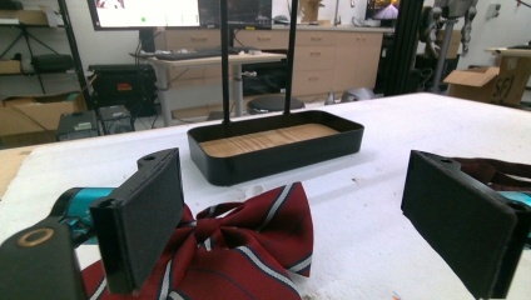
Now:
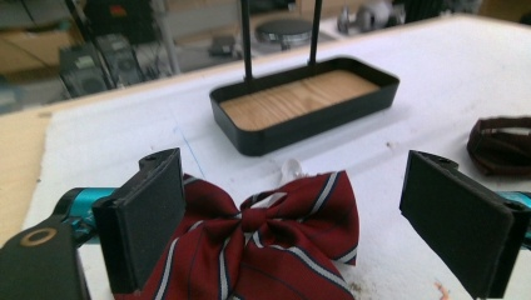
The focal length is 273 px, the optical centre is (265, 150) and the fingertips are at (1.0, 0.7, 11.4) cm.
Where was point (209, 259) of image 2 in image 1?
[157, 266]
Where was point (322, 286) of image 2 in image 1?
[268, 285]
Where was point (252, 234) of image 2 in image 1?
[204, 240]
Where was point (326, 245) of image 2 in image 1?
[279, 253]
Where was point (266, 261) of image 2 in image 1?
[212, 261]
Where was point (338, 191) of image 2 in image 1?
[292, 199]
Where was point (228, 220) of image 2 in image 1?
[182, 228]
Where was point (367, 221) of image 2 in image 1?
[328, 241]
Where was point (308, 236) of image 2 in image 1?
[262, 243]
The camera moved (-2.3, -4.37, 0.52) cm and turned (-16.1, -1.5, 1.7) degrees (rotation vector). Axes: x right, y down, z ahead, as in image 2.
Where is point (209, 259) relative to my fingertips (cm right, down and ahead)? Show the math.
Same point in image 1: (157, 266)
Lens distortion: small
With the camera's turn undone = (157, 266) rotated by (16.1, 1.5, -1.7) degrees = (175, 185)
Shift in y = 185 - 259 = -74 px
Pixels from centre = 185 - 150 = 35 px
Depth = (focal length · move down - pixels from centre · move ahead) / shift = (273 · (-4.37) - 35 · 0.52) / (-74) = (-1193.01 - 18.2) / (-74) = -1211.21 / (-74) = 16.4 cm
Right of the camera = (x - centre x) · depth / focal length = (209 - 265) · 16.4 / 273 = -3.4 cm
Down from the camera = (y - centre y) · depth / focal length = (259 - 150) · 16.4 / 273 = 6.5 cm
Offset = (right, down, depth) - fingertips = (-3.4, 6.5, 16.4) - (1.0, 0.7, 11.4) = (-4.4, 5.8, 5.0) cm
Would the fingertips close on that exact spot? no
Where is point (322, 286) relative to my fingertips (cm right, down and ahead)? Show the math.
Same point in image 1: (268, 285)
Lens distortion: small
With the camera's turn undone = (268, 285) rotated by (16.1, 1.5, -1.7) degrees = (277, 199)
Shift in y = 199 - 286 = -87 px
Pixels from centre = 199 - 150 = 49 px
Depth = (focal length · move down - pixels from centre · move ahead) / shift = (273 · (-4.37) - 49 · 0.52) / (-87) = (-1193.01 - 25.48) / (-87) = -1218.49 / (-87) = 14.0 cm
Right of the camera = (x - centre x) · depth / focal length = (322 - 265) · 14.0 / 273 = 2.9 cm
Down from the camera = (y - centre y) · depth / focal length = (286 - 150) · 14.0 / 273 = 7.0 cm
Offset = (right, down, depth) - fingertips = (2.9, 7.0, 14.0) - (1.0, 0.7, 11.4) = (1.9, 6.3, 2.6) cm
Would the fingertips close on that exact spot? no
